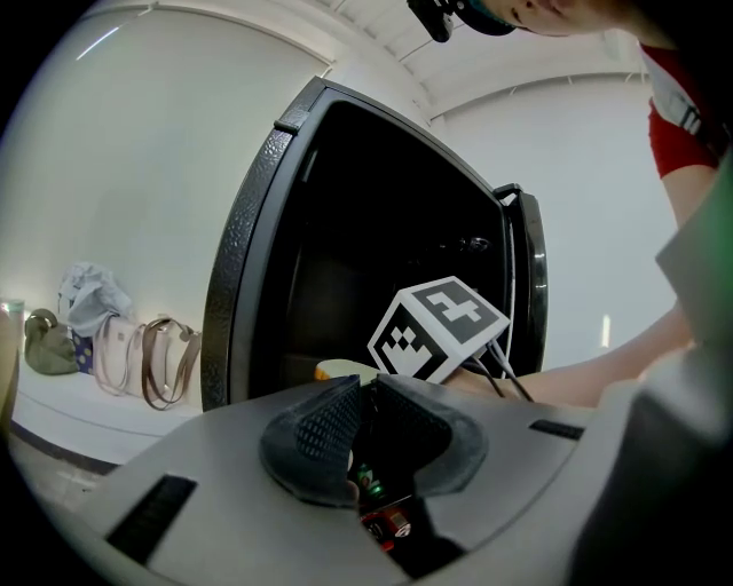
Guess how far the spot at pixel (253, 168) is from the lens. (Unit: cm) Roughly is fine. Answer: 10 cm
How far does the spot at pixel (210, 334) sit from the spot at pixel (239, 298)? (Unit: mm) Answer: 31 mm
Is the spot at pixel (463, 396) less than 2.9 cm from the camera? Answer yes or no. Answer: no
